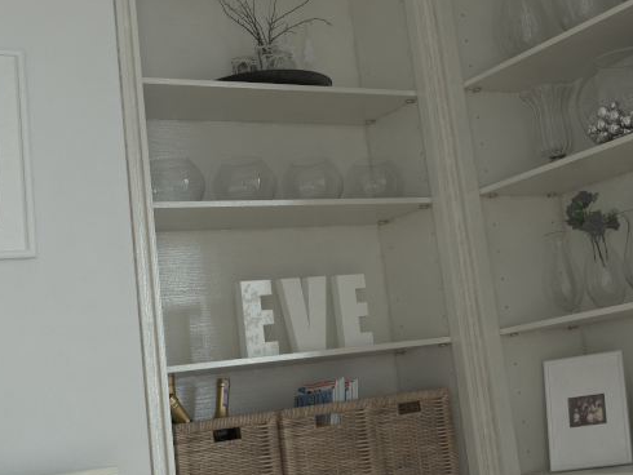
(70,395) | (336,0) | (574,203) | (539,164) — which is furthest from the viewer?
(336,0)

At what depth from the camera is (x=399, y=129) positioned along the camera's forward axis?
11.6ft

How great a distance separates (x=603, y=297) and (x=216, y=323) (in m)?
1.09

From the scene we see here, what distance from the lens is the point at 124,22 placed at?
293 centimetres

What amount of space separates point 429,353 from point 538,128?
0.74 metres

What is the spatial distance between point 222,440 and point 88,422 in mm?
491

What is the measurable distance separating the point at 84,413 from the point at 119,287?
30 cm

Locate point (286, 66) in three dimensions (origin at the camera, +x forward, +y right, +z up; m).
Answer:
(3.26, -0.09, 0.49)

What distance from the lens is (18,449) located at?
2621 millimetres

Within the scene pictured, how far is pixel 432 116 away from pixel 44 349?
1301mm

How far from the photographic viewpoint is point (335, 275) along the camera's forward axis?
3535 millimetres

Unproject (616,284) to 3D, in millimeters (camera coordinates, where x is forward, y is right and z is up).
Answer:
(3089, 820, -131)

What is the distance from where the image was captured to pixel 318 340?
3.18 meters

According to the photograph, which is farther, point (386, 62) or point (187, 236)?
point (386, 62)

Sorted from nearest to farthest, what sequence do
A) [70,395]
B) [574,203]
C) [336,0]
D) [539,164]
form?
[70,395]
[574,203]
[539,164]
[336,0]

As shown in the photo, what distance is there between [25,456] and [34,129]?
0.74 metres

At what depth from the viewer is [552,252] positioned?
10.8 feet

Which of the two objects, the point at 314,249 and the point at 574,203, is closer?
the point at 574,203

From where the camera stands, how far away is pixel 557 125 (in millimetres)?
3198

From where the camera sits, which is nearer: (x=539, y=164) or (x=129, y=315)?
(x=129, y=315)

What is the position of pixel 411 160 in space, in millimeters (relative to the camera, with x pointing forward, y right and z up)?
(3472, 289, 233)

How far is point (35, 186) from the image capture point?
2740mm

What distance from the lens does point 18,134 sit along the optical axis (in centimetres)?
273
